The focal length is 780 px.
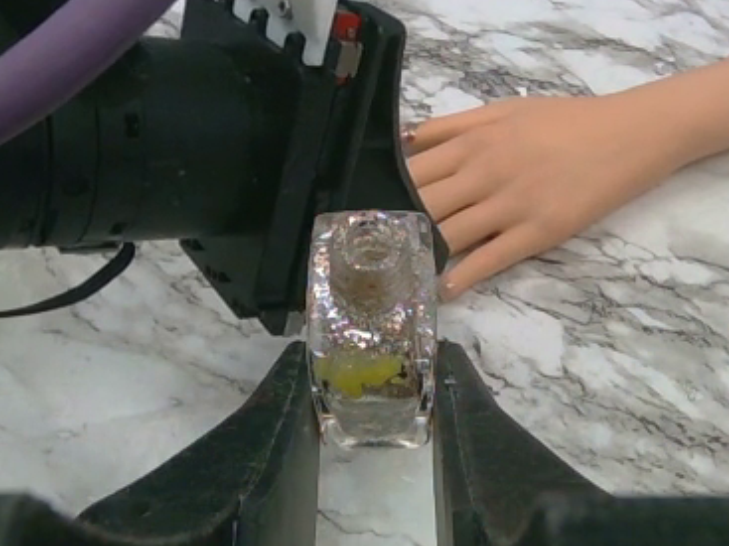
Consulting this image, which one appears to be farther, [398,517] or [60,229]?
[398,517]

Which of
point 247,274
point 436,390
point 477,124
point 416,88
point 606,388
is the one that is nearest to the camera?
point 436,390

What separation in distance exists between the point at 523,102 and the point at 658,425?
0.17 meters

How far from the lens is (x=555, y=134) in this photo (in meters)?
0.36

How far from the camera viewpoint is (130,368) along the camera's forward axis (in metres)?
0.33

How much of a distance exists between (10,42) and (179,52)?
6.7 cm

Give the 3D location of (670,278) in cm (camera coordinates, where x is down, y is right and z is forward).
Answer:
(0.3, 14.2, 35.3)

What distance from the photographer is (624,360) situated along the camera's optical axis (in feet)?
1.08

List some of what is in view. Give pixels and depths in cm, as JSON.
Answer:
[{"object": "bottle", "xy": [372, 300], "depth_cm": 12.0}]

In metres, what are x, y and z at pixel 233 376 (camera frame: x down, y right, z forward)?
(0.043, -0.054, 0.331)

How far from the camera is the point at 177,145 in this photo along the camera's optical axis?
7.78 inches

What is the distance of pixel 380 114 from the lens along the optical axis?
0.23 m

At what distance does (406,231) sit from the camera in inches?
4.80

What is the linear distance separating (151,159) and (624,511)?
0.17m

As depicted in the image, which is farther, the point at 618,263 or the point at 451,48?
the point at 451,48

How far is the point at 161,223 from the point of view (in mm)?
209

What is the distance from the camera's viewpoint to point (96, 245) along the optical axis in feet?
0.70

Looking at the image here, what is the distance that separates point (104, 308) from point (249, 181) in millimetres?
167
